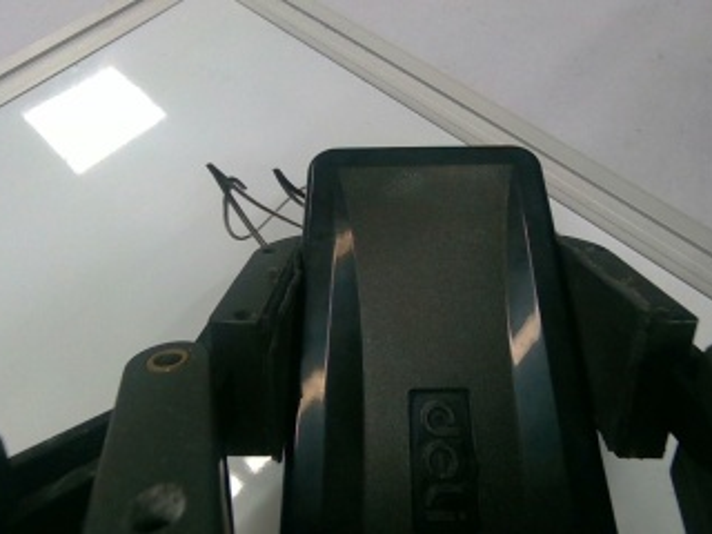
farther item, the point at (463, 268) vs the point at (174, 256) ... the point at (174, 256)
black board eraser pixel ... (428, 323)
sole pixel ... not in view
